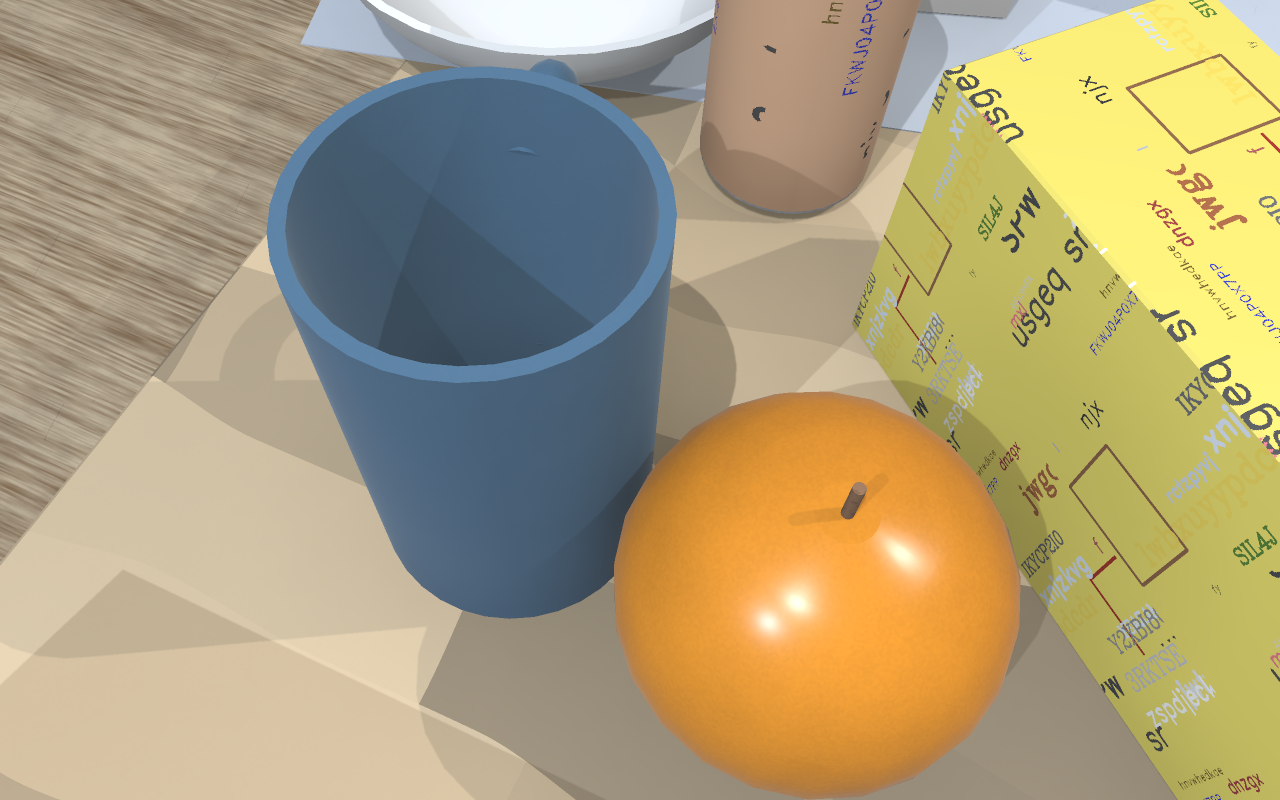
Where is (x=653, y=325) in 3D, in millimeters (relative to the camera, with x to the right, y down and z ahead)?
(2, -13, 182)

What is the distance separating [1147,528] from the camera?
21.5 cm

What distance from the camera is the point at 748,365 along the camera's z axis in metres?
0.296

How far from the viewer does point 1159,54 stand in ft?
0.741

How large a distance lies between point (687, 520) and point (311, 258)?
0.275 feet

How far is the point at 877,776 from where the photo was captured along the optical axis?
0.195 m

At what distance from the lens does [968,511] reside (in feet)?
0.649

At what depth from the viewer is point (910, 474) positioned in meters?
0.197

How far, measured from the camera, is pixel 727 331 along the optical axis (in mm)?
302

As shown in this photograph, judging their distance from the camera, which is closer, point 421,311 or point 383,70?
point 421,311

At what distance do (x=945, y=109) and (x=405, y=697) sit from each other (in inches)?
7.05

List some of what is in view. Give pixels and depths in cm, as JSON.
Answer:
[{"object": "mug", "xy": [486, 274], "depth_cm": 24.5}]

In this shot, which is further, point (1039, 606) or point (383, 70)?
point (383, 70)

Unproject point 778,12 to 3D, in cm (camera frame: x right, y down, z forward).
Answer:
(3.4, -9.5, 25.9)

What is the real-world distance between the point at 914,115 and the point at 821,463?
0.628ft

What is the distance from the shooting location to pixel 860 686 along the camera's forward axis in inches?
7.23

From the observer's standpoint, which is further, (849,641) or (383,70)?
(383,70)

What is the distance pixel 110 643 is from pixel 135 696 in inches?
0.60
